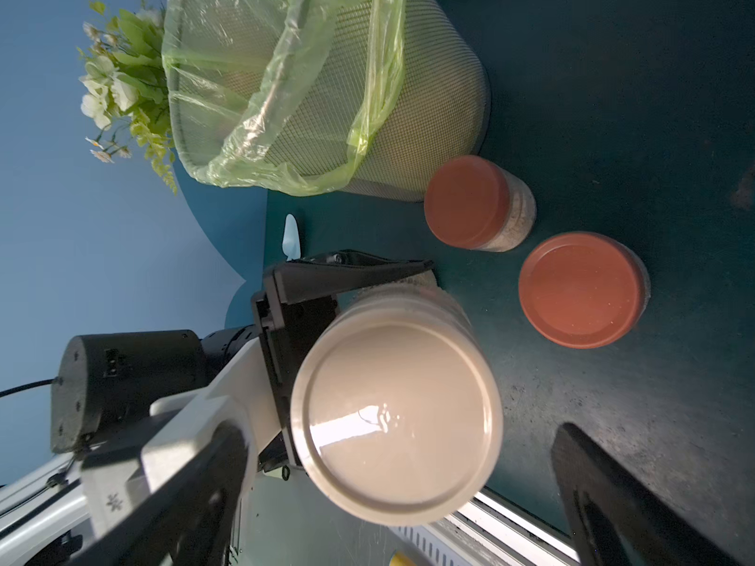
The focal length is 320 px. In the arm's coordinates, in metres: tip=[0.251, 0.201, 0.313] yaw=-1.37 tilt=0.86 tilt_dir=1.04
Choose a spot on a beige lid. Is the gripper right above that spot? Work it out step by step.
Beige lid: at (395, 405)
Where the gripper would land: (430, 425)
Error right in the image ~ -0.010 m
Error up in the image ~ 0.005 m
Image right, in the arm's axes = (cos(yaw), sin(yaw)) = (cos(-1.37), sin(-1.37)) = (0.199, -0.980)
Image up, in the arm's axes = (-sin(yaw), cos(yaw)) = (0.980, 0.199)
Move = error right * image right + error up * image up = -0.010 * (0.199, -0.980) + 0.005 * (0.980, 0.199) = (0.003, 0.011) m
Target = tip + move = (0.251, 0.201) + (0.003, 0.011) = (0.254, 0.212) m
Distance to move = sqrt(0.003**2 + 0.011**2) = 0.011 m
Lined up (within 0.02 m)? 0.011 < 0.02, so yes
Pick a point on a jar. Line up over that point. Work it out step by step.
Jar: at (480, 203)
Where the gripper would land: (430, 425)
Error right in the image ~ -0.063 m (as if seen from straight overhead; perspective puts the point's pixel right of the landing spot)
Error up in the image ~ 0.116 m
Image right, in the arm's axes = (cos(yaw), sin(yaw)) = (cos(-1.37), sin(-1.37)) = (0.199, -0.980)
Image up, in the arm's axes = (-sin(yaw), cos(yaw)) = (0.980, 0.199)
Move = error right * image right + error up * image up = -0.063 * (0.199, -0.980) + 0.116 * (0.980, 0.199) = (0.101, 0.085) m
Target = tip + move = (0.251, 0.201) + (0.101, 0.085) = (0.352, 0.286) m
Distance to move = sqrt(0.101**2 + 0.085**2) = 0.132 m
Lined up to begin with (within 0.02 m)? 0.132 >= 0.02, so no
